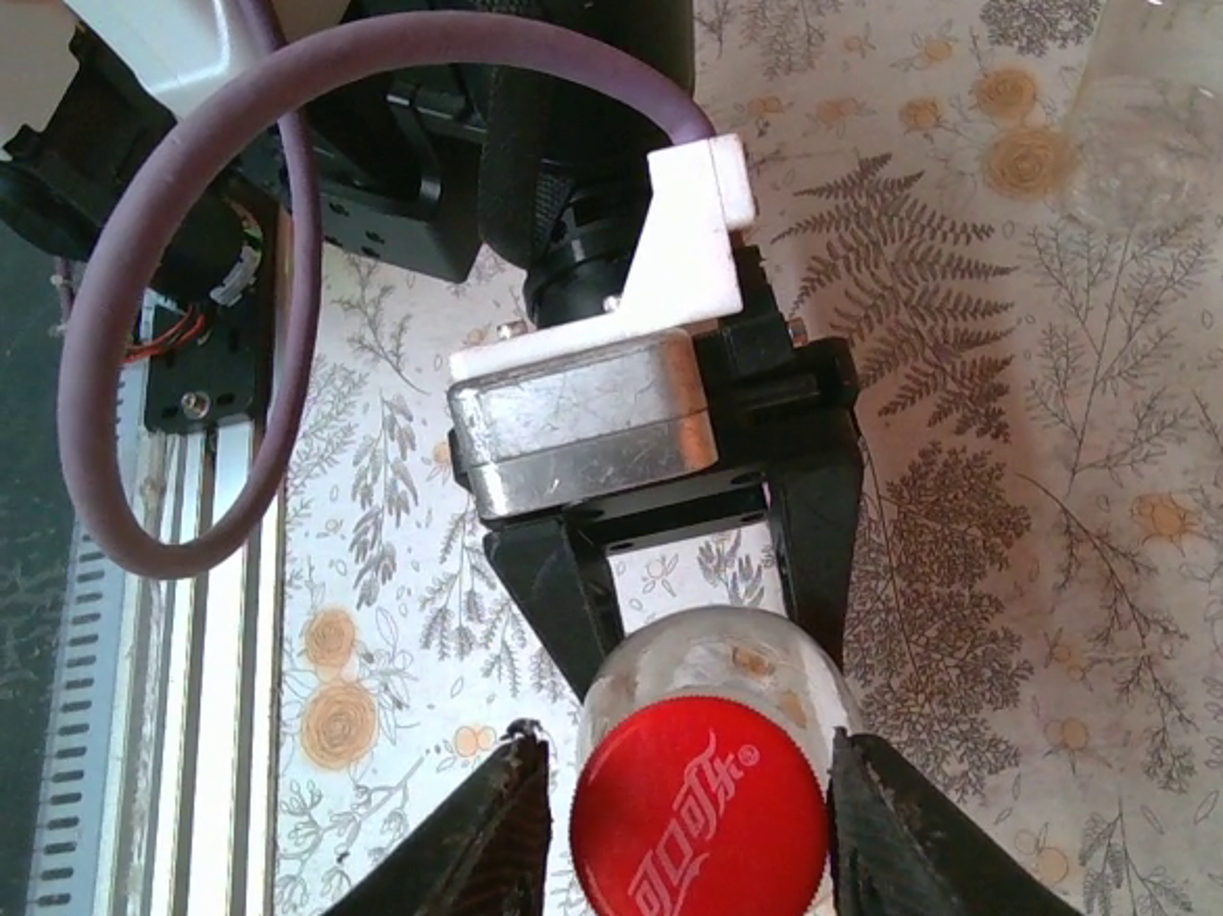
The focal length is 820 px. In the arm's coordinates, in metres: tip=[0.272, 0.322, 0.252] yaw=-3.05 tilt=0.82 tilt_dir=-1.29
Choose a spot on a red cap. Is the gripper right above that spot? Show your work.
Red cap: at (698, 821)
Where the gripper would land: (688, 776)
Offset right in the picture ≈ 0.003 m
Offset up in the picture ≈ -0.004 m
Picture right, in the arm's axes = (cos(yaw), sin(yaw)) = (cos(-3.05), sin(-3.05)) = (-0.996, -0.091)
Picture up, in the arm's axes = (-sin(yaw), cos(yaw)) = (0.091, -0.996)
Move = offset right · picture right + offset up · picture up = 0.003 · (-0.996, -0.091) + (-0.004) · (0.091, -0.996) = (-0.003, 0.004) m
Target = tip + move = (0.272, 0.322) + (-0.003, 0.004) = (0.269, 0.326) m
Distance to move = √((-0.003)² + 0.004²) = 0.005 m
Lined up (within 0.02 m)? 0.005 < 0.02, so yes
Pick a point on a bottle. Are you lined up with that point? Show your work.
Bottle: at (712, 714)
Where the gripper would land: (688, 776)
Offset right in the picture ≈ 0.004 m
Offset up in the picture ≈ 0.007 m
Picture right, in the arm's axes = (cos(yaw), sin(yaw)) = (cos(-3.05), sin(-3.05)) = (-0.996, -0.091)
Picture up, in the arm's axes = (-sin(yaw), cos(yaw)) = (0.091, -0.996)
Move = offset right · picture right + offset up · picture up = 0.004 · (-0.996, -0.091) + 0.007 · (0.091, -0.996) = (-0.003, -0.007) m
Target = tip + move = (0.272, 0.322) + (-0.003, -0.007) = (0.269, 0.315) m
Distance to move = √((-0.003)² + (-0.007)²) = 0.008 m
Lined up (within 0.02 m)? 0.008 < 0.02, so yes
